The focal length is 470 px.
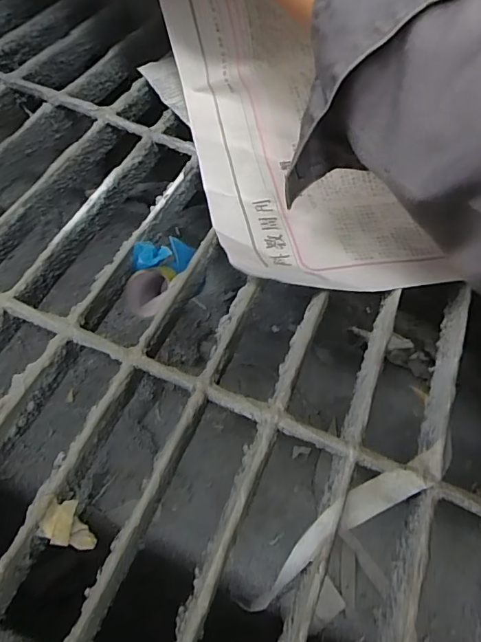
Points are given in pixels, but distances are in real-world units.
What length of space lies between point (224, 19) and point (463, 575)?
21.99 inches

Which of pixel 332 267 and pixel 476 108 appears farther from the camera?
pixel 332 267

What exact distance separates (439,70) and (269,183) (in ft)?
0.53

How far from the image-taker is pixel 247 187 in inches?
13.11

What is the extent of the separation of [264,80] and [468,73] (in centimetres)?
19.2

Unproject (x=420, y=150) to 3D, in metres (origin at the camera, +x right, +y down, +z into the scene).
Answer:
(0.075, -0.071, 0.197)

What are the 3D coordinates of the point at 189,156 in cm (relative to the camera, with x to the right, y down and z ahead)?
(-3.8, -12.3, 35.2)

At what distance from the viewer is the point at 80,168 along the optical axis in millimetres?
355

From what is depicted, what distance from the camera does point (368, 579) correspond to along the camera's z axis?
1.495 feet

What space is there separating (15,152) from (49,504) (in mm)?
259

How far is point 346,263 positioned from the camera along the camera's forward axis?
302mm

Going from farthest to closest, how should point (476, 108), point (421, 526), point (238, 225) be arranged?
point (238, 225) > point (421, 526) > point (476, 108)

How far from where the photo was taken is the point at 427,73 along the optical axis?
0.19 m

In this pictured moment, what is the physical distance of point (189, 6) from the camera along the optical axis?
34.2 cm

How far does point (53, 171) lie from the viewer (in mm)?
330

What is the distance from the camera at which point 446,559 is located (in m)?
0.51

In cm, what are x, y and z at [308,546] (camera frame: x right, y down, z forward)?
(3.2, 10.5, 22.0)

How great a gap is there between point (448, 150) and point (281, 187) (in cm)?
15.8

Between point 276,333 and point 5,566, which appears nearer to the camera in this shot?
point 5,566

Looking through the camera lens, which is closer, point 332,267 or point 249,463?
point 249,463

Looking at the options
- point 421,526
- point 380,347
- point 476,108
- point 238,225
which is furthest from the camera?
point 238,225

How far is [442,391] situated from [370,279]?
0.08 metres

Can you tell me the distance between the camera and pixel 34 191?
31.9 cm
